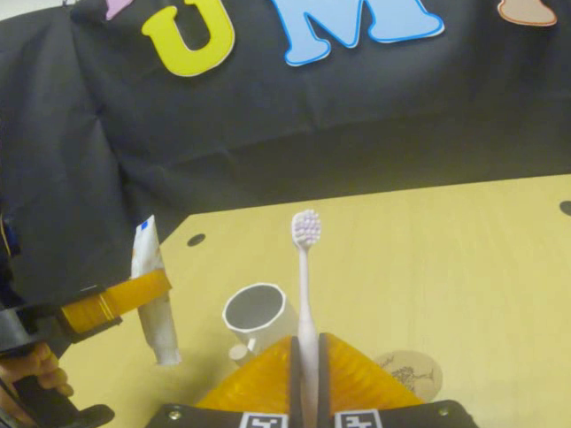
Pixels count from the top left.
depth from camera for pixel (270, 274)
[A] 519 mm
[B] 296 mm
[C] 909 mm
[A]

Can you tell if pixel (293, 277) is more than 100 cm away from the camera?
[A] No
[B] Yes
[A]

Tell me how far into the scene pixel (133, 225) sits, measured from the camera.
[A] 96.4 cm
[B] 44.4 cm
[A]

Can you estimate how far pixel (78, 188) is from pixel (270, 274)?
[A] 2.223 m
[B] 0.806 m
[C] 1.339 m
[B]

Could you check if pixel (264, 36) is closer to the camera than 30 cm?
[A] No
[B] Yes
[A]

